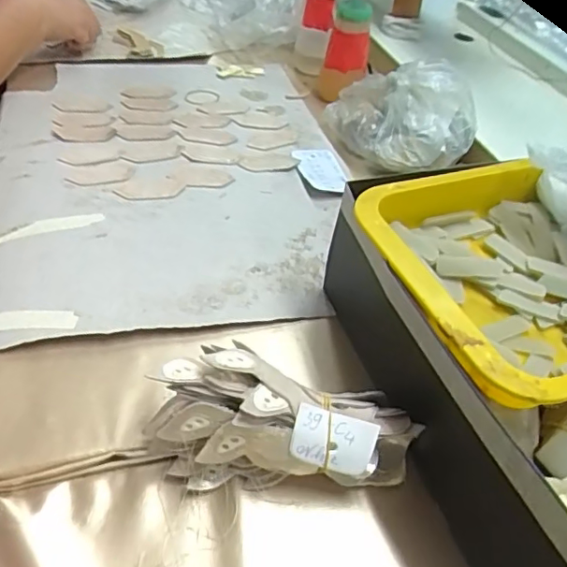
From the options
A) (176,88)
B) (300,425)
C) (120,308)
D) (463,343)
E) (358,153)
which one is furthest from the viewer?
(176,88)

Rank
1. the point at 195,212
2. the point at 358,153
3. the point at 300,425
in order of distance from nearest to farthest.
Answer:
the point at 300,425, the point at 195,212, the point at 358,153

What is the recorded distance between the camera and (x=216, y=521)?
358 mm

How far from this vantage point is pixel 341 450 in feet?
1.165

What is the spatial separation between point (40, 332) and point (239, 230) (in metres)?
0.208

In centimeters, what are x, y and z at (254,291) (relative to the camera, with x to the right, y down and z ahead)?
(-2.6, 0.7, 49.2)

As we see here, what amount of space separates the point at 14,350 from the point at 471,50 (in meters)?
0.764

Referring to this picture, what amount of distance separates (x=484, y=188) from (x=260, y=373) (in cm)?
23.9

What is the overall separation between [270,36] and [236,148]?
229 mm

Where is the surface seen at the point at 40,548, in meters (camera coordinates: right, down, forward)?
(-0.142, 0.155, 0.332)

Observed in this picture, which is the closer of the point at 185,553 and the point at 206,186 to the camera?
the point at 185,553

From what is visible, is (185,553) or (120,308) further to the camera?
(120,308)

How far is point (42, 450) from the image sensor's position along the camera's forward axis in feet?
1.213

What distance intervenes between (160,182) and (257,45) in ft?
1.092

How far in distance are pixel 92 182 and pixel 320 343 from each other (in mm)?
302

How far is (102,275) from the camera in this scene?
479mm

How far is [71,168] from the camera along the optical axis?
0.603 meters

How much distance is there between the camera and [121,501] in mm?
363

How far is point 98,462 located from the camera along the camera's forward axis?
374 millimetres

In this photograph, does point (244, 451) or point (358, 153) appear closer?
point (244, 451)

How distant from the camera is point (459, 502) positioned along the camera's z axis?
36.6 centimetres

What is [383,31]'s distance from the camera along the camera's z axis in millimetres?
855

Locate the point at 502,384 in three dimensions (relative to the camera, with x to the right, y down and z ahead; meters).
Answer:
(0.118, 0.054, 0.305)
